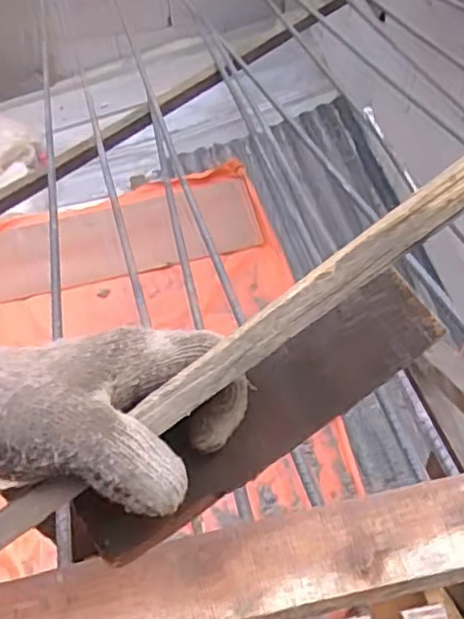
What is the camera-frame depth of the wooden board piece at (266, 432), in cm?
30.6
